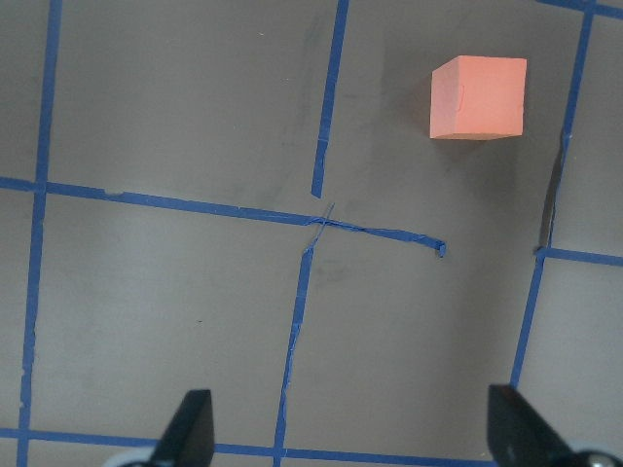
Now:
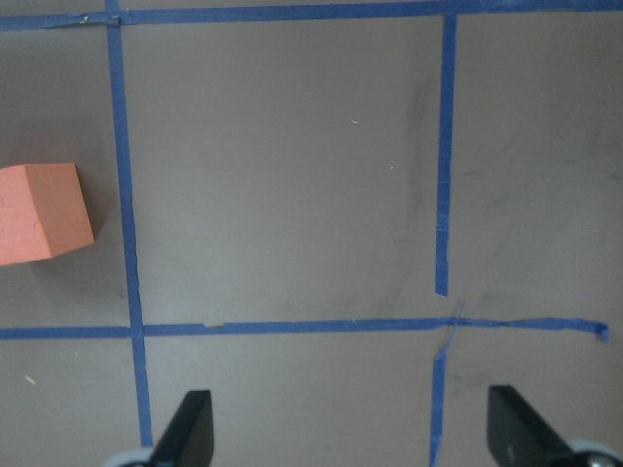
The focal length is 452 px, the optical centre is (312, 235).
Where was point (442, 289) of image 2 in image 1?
[316, 191]
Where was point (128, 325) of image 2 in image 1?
[33, 180]
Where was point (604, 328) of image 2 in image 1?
[443, 245]
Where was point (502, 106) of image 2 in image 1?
[383, 46]
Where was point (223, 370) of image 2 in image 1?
[115, 235]
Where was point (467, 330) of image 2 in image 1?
[333, 230]
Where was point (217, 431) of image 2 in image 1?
[101, 292]
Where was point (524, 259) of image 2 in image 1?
[386, 176]
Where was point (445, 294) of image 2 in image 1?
[318, 196]
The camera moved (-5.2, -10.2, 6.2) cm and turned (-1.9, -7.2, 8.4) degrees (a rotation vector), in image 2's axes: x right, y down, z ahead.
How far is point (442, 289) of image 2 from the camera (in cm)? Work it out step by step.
Match in image 1: (316, 191)
Lens distortion: small
With the camera's turn undone = (316, 191) rotated by (1.9, 7.2, -8.4) degrees = (365, 171)
Disparity in y = 171 - 289 = -118 px
Pixels from centre = 171 - 235 = -64 px
Depth = (focal length × move down - pixels from centre × move ahead) / disparity = (452 × (-10.2) - (-64) × 6.2) / (-118) = (-4610.4 - (-396.8)) / (-118) = -4213.6 / (-118) = 35.7 cm
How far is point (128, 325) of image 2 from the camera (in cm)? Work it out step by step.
Match in image 1: (33, 180)
Lens distortion: small
With the camera's turn undone = (33, 180) rotated by (1.9, 7.2, -8.4) degrees = (100, 204)
Disparity in y = 204 - 325 = -121 px
Pixels from centre = 204 - 235 = -31 px
Depth = (focal length × move down - pixels from centre × move ahead) / disparity = (452 × (-10.2) - (-31) × 6.2) / (-121) = (-4610.4 - (-192.2)) / (-121) = -4418.2 / (-121) = 36.5 cm
